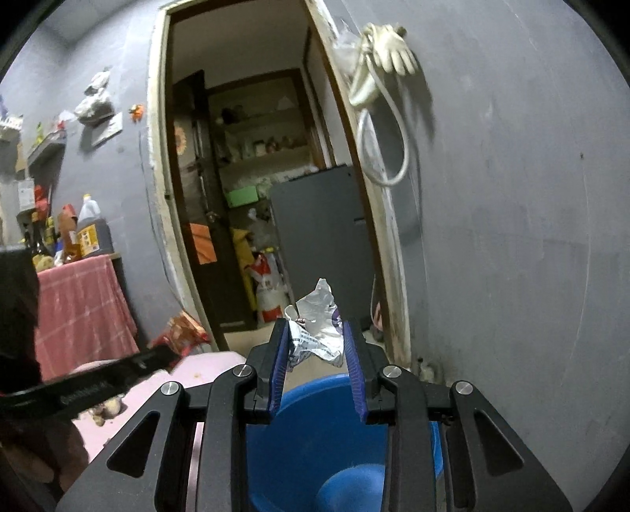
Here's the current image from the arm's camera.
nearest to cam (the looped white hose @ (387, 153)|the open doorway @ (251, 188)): The looped white hose.
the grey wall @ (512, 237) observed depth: 38 cm.
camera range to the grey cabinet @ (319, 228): 113 cm.
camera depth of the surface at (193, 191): 145 cm.
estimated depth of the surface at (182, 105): 133 cm.
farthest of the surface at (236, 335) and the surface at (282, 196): The surface at (236, 335).
